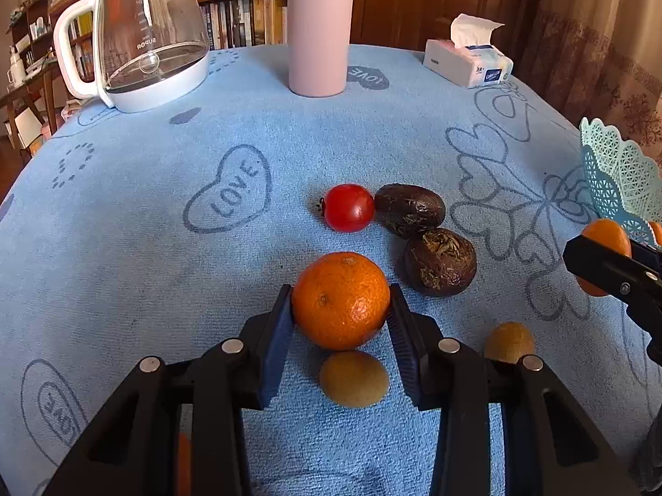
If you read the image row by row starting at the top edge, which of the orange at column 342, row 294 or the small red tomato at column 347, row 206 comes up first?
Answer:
The small red tomato.
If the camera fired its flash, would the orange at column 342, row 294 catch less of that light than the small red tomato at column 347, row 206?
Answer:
No.
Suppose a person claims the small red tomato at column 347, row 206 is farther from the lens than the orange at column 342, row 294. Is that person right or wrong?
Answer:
Right.
